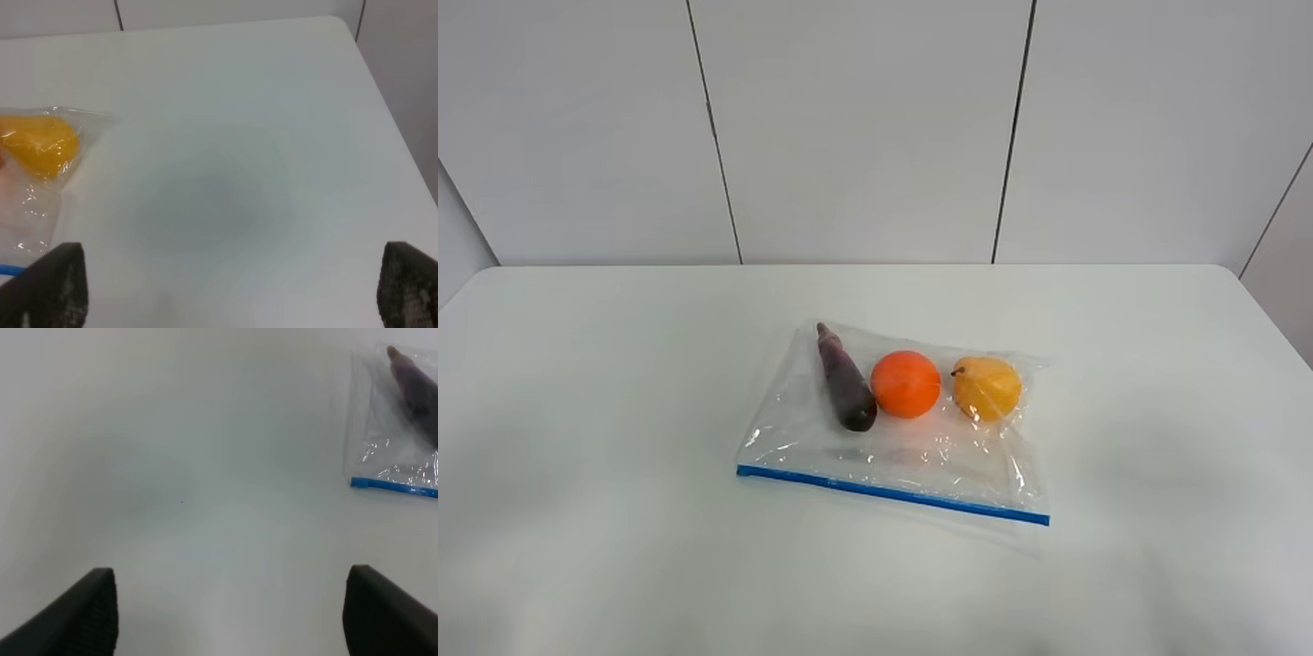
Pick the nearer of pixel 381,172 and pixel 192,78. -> Pixel 381,172, by the look of it.
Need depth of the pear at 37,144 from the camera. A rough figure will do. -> 48 cm from the camera.
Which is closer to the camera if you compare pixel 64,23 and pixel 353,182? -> Pixel 353,182, I think.
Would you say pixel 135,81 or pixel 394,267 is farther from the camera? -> I think pixel 135,81.
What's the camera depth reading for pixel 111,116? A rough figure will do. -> Estimated at 55 cm.
